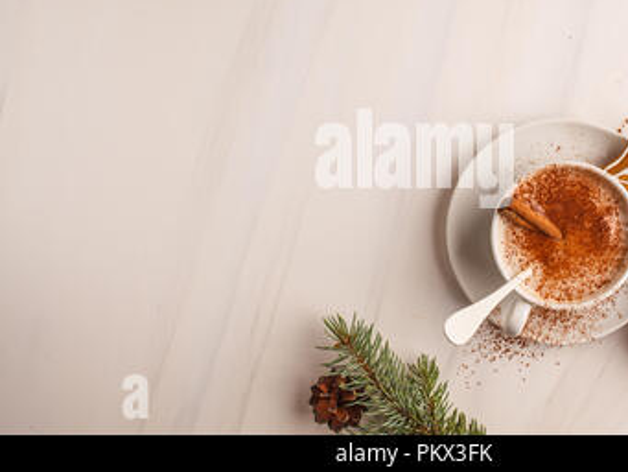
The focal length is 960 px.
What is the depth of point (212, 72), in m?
0.671
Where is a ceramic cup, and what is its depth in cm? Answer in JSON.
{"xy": [529, 295], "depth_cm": 60.9}
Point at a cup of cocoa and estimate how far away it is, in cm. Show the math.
Position in the image: (564, 240)
Edges: (503, 330), (610, 176)
Apparent size = √((610 − 503)² + (330 − 176)²) = 188 px
True size ≈ 12.1 cm
Distance = focal length × true size ÷ apparent size = 960 × 12.1 ÷ 188 = 61.8 cm
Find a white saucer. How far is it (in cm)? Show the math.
Position in the image: (479, 220)
Edges: (490, 146), (617, 329)
Apparent size = √((617 − 490)² + (329 − 146)²) = 223 px
True size ≈ 15.0 cm
Distance = focal length × true size ÷ apparent size = 960 × 15.0 ÷ 223 = 64.6 cm
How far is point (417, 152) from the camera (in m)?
0.673
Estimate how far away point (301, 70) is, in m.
0.672
